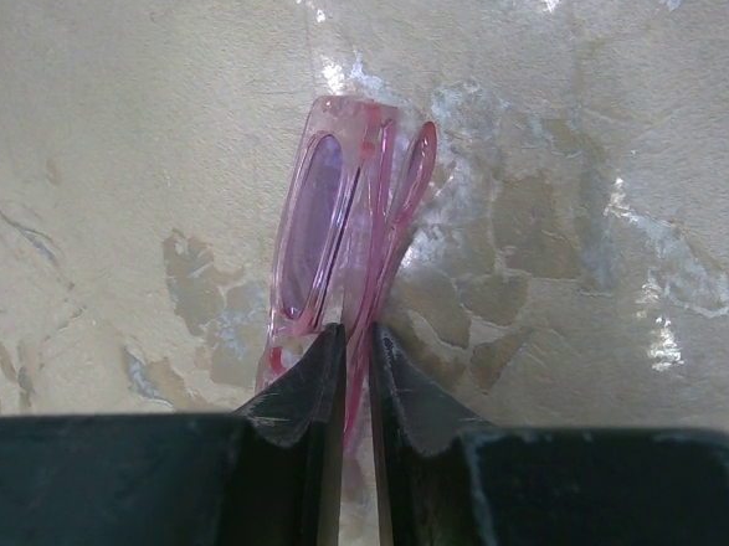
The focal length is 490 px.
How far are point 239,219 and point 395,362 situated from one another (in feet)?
0.261

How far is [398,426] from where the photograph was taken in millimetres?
74

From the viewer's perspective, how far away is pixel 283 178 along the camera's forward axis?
0.151 metres

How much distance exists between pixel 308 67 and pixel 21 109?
4.67 inches

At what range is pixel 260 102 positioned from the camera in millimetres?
148

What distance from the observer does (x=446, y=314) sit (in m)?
0.144

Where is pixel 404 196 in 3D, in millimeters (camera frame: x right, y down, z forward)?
(11, -22, 140)

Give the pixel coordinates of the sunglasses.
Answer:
(314, 225)

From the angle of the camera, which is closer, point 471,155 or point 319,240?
point 471,155

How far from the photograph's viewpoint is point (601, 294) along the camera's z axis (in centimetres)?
12.9

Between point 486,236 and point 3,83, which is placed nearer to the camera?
point 486,236

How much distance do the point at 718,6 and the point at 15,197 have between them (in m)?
0.235

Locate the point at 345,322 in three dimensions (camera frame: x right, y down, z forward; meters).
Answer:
(-0.006, 0.016, 0.155)

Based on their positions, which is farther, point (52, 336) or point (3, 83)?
point (52, 336)

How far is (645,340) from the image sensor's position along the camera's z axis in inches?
5.03

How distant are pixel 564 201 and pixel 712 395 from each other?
0.207 ft

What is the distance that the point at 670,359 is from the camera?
0.416 feet

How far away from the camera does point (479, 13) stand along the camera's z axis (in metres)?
0.123
